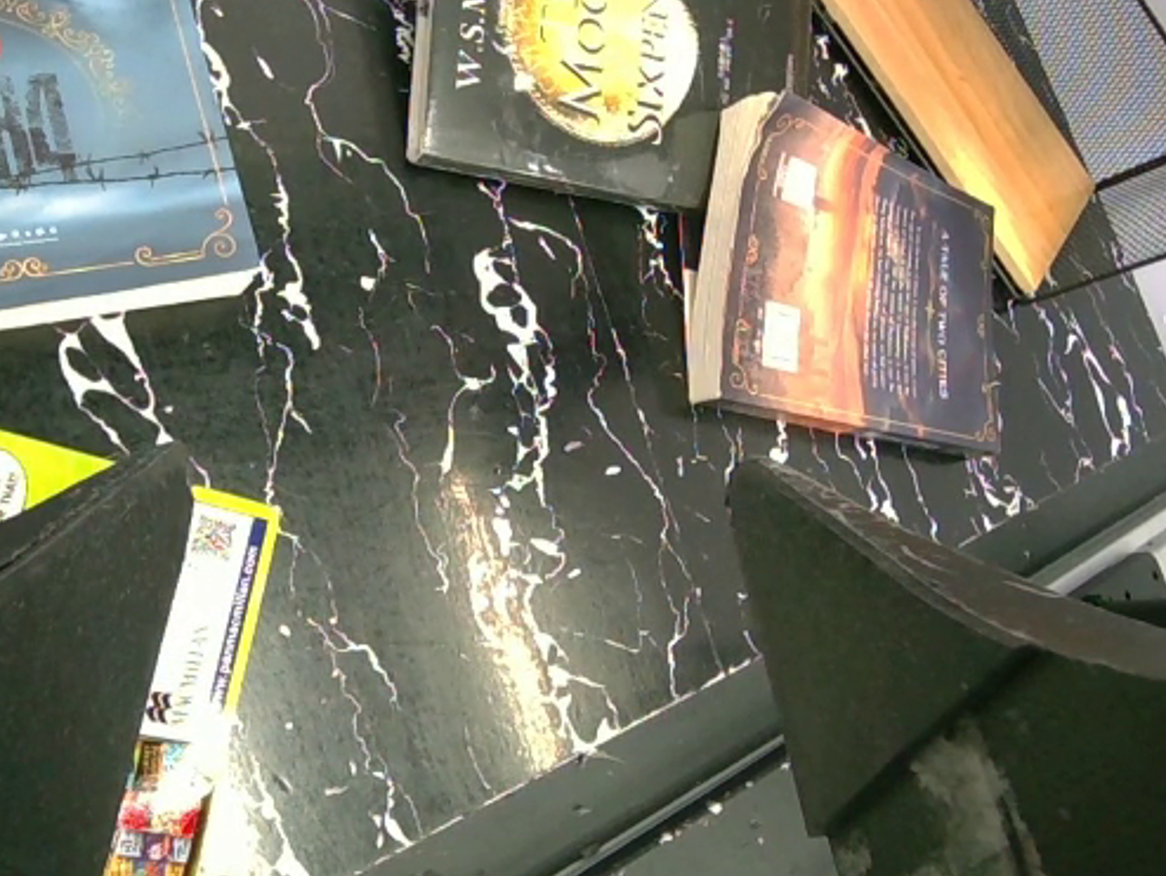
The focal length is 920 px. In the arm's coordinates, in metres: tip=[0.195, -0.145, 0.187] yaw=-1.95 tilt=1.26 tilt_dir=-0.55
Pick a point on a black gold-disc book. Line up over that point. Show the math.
Black gold-disc book: pixel (607, 5)
Spot straight below the gripper: (219, 569)
Error right in the image ≈ 0.141 m
Error up in the image ≈ 0.256 m
Image right, in the arm's axes = (cos(yaw), sin(yaw)) = (cos(-1.95), sin(-1.95)) = (-0.370, -0.929)
Image up, in the arm's axes = (-sin(yaw), cos(yaw)) = (0.929, -0.370)
Move = error right × image right + error up × image up = 0.141 × (-0.370, -0.929) + 0.256 × (0.929, -0.370) = (0.186, -0.226) m
Target = tip + move = (0.195, -0.145) + (0.186, -0.226) = (0.381, -0.371) m
Distance to move = √(0.186² + (-0.226)²) = 0.293 m
Already lined up (within 0.02 m)? 0.293 ≥ 0.02, so no
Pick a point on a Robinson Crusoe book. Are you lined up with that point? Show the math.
Robinson Crusoe book: pixel (839, 317)
Spot straight below the gripper: (219, 569)
Error right in the image ≈ 0.290 m
Error up in the image ≈ 0.142 m
Image right, in the arm's axes = (cos(yaw), sin(yaw)) = (cos(-1.95), sin(-1.95)) = (-0.370, -0.929)
Image up, in the arm's axes = (-sin(yaw), cos(yaw)) = (0.929, -0.370)
Move = error right × image right + error up × image up = 0.290 × (-0.370, -0.929) + 0.142 × (0.929, -0.370) = (0.025, -0.322) m
Target = tip + move = (0.195, -0.145) + (0.025, -0.322) = (0.220, -0.467) m
Distance to move = √(0.025² + (-0.322)²) = 0.323 m
Lined up (within 0.02 m)? 0.323 ≥ 0.02, so no
